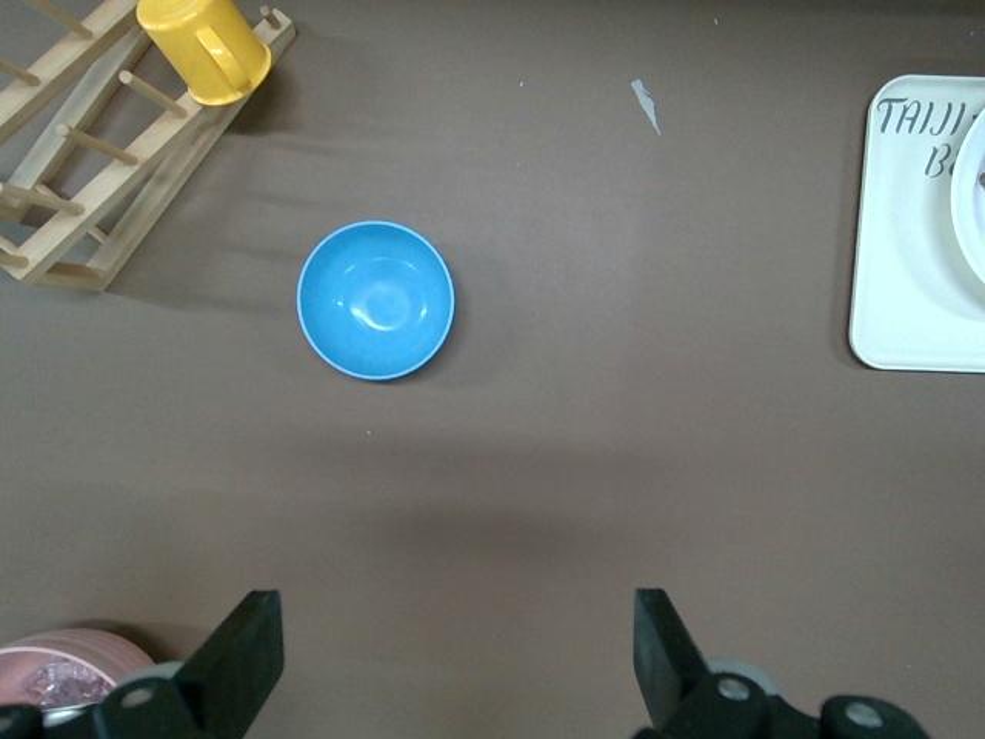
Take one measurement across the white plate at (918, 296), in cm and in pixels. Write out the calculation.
Physical size ≈ 26.6 cm
Edge pixels: (917, 76), (917, 368)
Apparent size = 368 - 76 = 292 px
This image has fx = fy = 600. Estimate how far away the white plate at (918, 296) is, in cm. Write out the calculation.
Depth = focal length * physical size / apparent size = 600 * 26.6 / 292 = 54.7 cm
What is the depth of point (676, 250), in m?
0.553
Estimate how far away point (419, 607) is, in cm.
58.3
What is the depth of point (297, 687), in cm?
59.1
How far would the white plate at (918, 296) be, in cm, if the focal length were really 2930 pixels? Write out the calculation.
Depth = focal length * physical size / apparent size = 2930 * 26.6 / 292 = 266.9 cm
